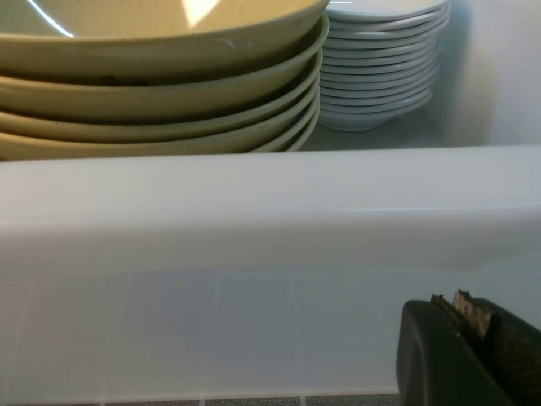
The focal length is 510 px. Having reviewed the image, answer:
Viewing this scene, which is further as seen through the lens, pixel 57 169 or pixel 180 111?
pixel 180 111

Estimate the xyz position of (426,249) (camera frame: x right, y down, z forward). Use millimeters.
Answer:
(38, 11, 126)

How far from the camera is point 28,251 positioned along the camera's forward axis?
121mm

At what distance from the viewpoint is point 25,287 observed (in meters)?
0.13

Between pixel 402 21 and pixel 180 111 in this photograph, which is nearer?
pixel 180 111

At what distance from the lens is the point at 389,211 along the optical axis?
4.75 inches

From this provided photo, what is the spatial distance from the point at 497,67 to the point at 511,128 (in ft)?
0.15

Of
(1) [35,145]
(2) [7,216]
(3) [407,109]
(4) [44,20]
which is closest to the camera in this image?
(2) [7,216]

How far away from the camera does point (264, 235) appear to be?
0.12m

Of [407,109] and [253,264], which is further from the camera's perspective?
[407,109]

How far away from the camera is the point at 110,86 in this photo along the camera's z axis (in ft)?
0.60

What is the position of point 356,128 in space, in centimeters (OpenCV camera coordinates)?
(6.9, -6.0, 41.6)

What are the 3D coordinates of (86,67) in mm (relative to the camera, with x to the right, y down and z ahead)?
(-65, -48, 179)

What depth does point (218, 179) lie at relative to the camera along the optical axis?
129 millimetres

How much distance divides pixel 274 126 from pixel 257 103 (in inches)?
0.57

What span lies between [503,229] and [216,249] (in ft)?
0.22

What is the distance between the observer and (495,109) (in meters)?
0.34

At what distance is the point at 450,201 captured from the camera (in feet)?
0.40

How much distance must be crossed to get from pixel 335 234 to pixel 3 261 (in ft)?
0.27

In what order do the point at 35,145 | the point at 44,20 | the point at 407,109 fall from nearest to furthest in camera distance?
the point at 35,145 < the point at 44,20 < the point at 407,109

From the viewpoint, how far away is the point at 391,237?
122mm

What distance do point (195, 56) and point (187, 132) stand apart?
30mm

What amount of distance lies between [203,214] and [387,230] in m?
0.04
